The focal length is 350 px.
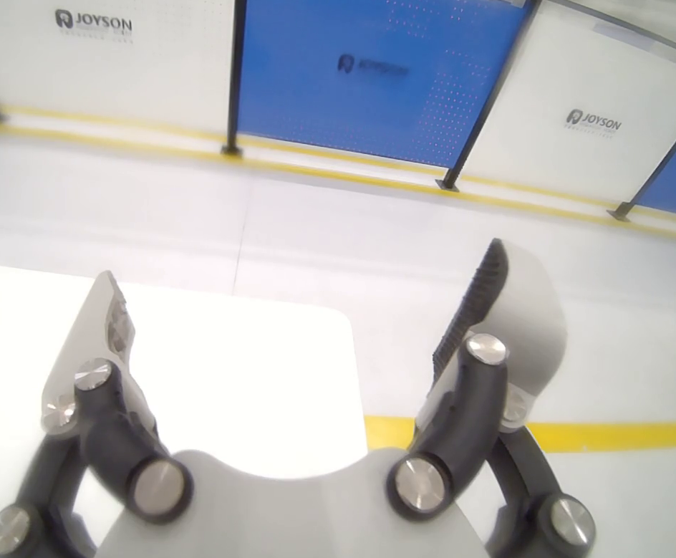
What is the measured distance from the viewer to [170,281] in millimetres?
1272

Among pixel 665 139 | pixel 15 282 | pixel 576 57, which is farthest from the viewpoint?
pixel 665 139

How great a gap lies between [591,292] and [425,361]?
3.653ft

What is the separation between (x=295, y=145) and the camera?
81.25 inches

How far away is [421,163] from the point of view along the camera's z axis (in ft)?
7.38

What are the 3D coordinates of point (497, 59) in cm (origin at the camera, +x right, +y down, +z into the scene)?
(88.3, -120.9, 184.3)

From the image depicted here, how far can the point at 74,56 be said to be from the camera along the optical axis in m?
1.55

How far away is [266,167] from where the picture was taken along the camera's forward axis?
194.2 cm

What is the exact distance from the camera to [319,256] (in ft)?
5.13

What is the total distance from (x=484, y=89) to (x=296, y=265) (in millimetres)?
1527

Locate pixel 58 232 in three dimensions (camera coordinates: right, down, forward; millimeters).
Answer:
(-1139, -186, 1269)

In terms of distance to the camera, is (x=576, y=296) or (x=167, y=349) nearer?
(x=167, y=349)

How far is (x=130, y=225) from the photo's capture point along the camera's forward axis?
4.574 ft

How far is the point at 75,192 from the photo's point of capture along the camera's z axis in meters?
1.43

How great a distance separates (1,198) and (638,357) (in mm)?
2880

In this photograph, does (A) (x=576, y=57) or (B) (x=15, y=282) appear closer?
(B) (x=15, y=282)

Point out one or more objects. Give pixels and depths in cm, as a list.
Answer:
- perforated blue panel [373,61]: 178.1 cm
- perforated white panel [97,26]: 147.7 cm

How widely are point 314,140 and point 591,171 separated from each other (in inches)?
76.74
